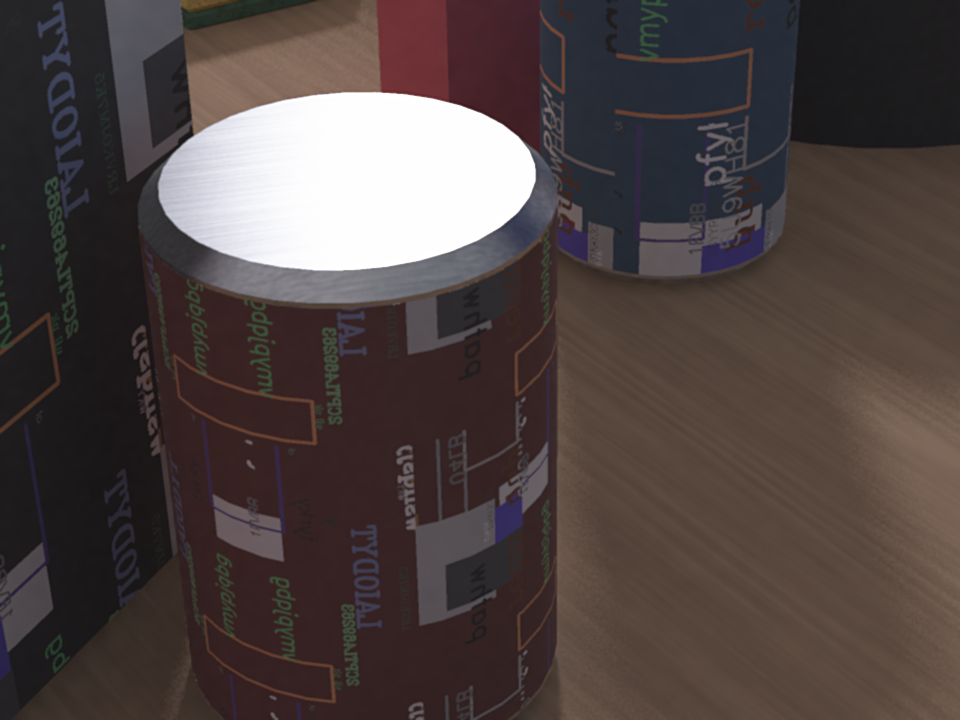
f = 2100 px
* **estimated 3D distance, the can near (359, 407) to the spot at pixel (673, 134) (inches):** 7.7
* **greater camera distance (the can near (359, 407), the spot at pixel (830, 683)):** spot at pixel (830, 683)
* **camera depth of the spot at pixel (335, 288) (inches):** 13.4
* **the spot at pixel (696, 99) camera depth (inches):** 20.4
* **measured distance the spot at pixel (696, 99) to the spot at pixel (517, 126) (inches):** 3.5
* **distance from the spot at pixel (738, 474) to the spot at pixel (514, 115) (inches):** 6.2
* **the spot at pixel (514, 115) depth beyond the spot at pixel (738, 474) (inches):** 4.5
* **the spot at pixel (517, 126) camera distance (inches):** 23.4
